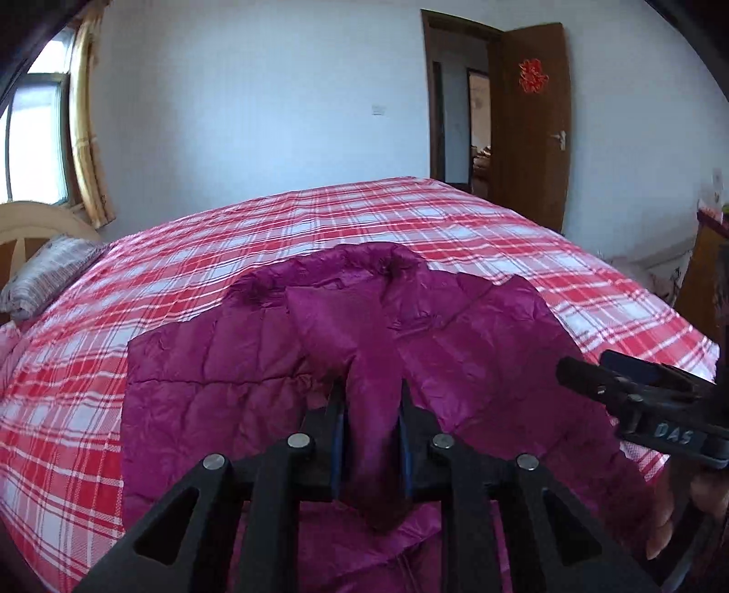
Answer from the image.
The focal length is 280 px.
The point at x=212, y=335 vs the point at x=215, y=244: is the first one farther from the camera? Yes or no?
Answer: No.
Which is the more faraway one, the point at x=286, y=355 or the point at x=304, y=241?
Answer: The point at x=304, y=241.
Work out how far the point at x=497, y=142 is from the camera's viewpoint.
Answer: Roughly 2048 mm.
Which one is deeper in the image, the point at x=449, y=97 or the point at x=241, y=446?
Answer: The point at x=449, y=97.
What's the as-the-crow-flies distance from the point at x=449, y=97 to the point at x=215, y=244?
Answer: Roughly 4025 mm.
